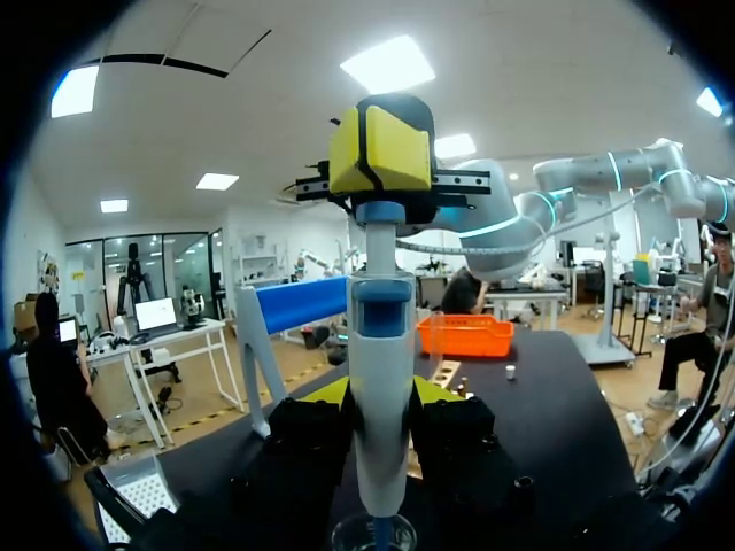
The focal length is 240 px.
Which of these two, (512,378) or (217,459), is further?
(512,378)

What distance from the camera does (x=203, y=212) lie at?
4.162m

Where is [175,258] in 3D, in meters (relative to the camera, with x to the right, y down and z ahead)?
(-4.623, -0.648, 4.064)

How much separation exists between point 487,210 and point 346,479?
41.1 cm

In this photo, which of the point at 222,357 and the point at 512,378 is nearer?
the point at 512,378

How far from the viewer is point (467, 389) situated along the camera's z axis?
1.575 ft

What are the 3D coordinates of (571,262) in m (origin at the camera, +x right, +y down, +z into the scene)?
(4.006, -0.524, 3.925)

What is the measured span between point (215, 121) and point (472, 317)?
2736 millimetres

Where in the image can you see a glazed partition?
[160,258]

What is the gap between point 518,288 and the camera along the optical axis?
1.860m

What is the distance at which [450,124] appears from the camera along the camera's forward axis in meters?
2.308

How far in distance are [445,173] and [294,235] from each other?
5709 mm

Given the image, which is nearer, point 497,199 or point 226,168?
point 497,199

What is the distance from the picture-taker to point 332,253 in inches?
250.60

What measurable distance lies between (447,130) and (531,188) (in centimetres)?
323.7

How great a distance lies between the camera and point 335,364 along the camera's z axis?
1.798 m

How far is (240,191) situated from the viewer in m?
3.562

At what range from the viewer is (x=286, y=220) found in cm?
518.5
